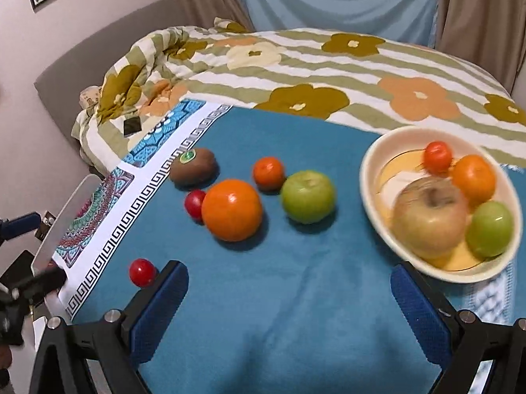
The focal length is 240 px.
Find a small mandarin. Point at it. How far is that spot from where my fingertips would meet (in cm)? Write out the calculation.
Where the fingertips would meet: at (289, 263), depth ~ 12.9 cm
Small mandarin: at (269, 172), depth ~ 25.9 cm
Ahead = object depth - fingertip depth = 25.9 - 12.9 = 13.0 cm
Right of the fingertips ~ -2.1 cm
Down from the fingertips ~ -6.2 cm
Straight-line distance = sqrt(ahead**2 + right**2 + down**2) = sqrt(13.0**2 + (-2.1)**2 + (-6.2)**2) = 14.6 cm
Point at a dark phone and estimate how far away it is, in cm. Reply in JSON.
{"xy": [131, 127], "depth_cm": 76.6}
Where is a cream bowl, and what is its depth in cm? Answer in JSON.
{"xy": [373, 198], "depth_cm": 23.0}
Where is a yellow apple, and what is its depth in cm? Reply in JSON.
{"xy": [428, 217], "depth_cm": 16.2}
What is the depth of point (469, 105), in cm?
61.8
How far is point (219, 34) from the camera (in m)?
1.190
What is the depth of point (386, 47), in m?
0.862
